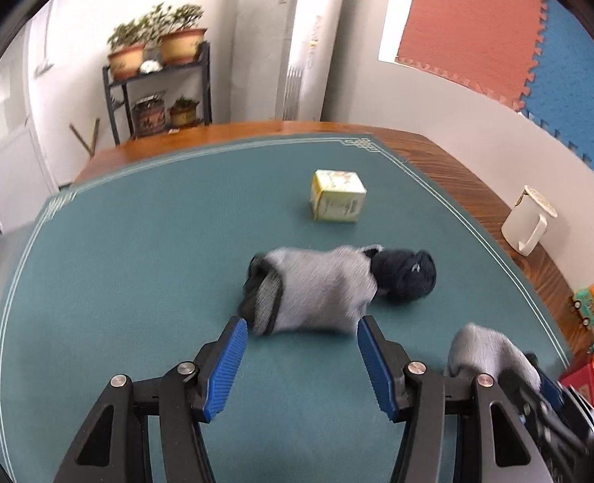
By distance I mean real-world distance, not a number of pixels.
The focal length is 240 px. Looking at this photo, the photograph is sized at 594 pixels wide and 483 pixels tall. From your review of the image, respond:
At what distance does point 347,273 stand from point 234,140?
40.1cm

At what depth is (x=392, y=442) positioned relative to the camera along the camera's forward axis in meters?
0.119

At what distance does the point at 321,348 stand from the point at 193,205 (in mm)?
232

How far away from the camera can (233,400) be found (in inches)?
5.49

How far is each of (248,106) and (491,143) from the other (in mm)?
1167

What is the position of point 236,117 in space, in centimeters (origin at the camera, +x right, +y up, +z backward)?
(-35.5, 73.7, -127.0)

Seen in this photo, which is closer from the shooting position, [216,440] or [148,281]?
[216,440]

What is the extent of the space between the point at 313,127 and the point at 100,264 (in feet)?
1.731

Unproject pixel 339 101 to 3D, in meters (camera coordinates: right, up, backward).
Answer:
(0.238, 0.809, -1.216)

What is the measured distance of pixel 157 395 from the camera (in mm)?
61

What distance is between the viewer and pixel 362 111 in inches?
40.22

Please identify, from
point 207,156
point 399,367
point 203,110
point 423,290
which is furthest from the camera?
point 203,110

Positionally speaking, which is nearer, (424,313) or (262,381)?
(262,381)

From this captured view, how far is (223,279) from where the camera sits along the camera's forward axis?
0.215 metres

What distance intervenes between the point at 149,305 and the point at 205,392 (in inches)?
6.34

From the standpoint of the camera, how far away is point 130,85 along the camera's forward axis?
104.0cm

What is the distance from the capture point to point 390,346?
0.087 metres

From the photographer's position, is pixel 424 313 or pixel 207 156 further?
pixel 207 156

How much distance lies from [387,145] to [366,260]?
1.512 ft

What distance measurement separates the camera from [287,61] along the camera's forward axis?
34.90 inches

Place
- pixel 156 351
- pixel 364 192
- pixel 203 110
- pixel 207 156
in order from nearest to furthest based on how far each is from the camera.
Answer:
pixel 156 351, pixel 364 192, pixel 207 156, pixel 203 110

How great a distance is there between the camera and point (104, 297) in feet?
0.599

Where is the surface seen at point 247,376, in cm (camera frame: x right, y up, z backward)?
(-3.7, -9.7, -15.4)
